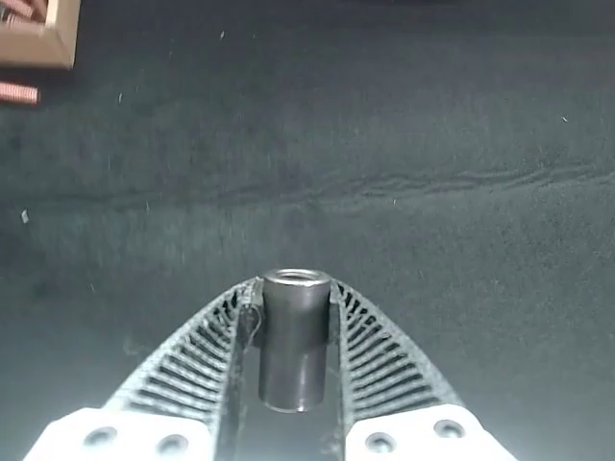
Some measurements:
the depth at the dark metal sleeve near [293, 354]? 121 mm
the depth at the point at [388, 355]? 99 mm
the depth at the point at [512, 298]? 324 mm
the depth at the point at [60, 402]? 250 mm
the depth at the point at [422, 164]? 342 mm
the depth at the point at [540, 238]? 343 mm
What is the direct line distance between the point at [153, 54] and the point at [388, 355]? 311 mm
